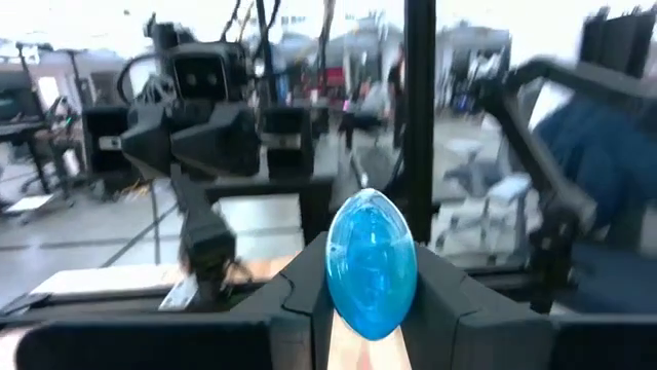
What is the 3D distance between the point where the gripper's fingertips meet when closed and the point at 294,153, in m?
0.191

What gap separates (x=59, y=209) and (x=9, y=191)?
2.170 feet

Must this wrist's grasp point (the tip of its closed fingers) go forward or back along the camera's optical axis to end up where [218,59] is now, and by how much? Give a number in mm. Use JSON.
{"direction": "forward", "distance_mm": 169}

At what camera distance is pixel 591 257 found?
123.5 cm

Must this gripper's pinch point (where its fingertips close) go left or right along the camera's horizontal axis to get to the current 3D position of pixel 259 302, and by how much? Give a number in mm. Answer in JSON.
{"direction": "left", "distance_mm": 24}

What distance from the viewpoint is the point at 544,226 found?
0.569 meters

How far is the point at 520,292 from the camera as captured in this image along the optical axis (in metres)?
0.562

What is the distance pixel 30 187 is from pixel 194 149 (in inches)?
197.34

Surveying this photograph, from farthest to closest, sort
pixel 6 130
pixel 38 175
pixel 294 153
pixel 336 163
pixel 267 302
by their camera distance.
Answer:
pixel 38 175, pixel 6 130, pixel 336 163, pixel 294 153, pixel 267 302

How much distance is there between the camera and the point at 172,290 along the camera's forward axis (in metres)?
0.610

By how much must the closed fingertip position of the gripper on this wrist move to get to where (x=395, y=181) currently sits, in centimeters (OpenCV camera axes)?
(8.9, -2.9, 40.1)

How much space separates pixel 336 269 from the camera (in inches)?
3.05

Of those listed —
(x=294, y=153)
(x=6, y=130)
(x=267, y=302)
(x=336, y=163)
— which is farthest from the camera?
(x=6, y=130)

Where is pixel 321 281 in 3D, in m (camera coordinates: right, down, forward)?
(-0.002, 0.021, 0.073)

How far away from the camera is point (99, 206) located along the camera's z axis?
3.746 metres

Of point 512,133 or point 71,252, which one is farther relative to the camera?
point 71,252

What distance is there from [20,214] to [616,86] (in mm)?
4756

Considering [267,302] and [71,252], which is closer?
[267,302]

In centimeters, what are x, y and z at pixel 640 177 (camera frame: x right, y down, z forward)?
(109.3, -3.7, 116.4)

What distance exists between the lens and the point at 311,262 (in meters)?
0.082

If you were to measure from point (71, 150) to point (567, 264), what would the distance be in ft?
15.834

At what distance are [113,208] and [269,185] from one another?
11.857 ft

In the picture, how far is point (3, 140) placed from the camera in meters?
3.389

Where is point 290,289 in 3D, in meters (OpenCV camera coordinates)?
(-0.008, 0.021, 0.068)

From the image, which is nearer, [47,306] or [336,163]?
[47,306]

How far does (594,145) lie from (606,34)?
9.090 feet

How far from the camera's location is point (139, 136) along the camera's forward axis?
0.694 ft
